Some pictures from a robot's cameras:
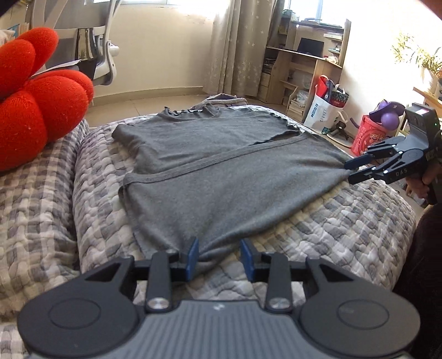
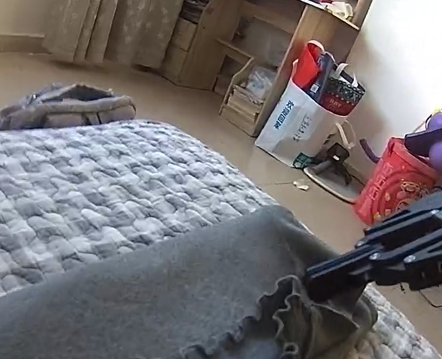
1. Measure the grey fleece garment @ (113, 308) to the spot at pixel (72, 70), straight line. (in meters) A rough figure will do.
approximately 2.0 m
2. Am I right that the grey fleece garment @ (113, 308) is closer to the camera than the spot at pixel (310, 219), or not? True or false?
true
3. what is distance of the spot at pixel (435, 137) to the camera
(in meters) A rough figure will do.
approximately 1.6 m
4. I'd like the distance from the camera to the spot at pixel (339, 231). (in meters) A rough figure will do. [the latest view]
approximately 1.6 m
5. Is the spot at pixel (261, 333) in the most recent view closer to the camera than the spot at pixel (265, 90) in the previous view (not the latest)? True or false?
true
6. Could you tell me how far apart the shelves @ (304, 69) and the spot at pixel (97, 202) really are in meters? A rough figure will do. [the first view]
approximately 2.5 m
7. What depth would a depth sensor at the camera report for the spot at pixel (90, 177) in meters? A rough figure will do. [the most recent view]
approximately 0.4 m
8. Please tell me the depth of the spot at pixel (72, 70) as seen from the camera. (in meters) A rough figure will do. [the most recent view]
approximately 2.1 m
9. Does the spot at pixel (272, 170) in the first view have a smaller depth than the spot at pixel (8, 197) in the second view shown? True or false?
true
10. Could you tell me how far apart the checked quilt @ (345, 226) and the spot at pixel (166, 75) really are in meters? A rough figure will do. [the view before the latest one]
approximately 2.3 m
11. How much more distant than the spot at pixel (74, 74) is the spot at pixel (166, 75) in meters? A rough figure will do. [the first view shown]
approximately 1.6 m
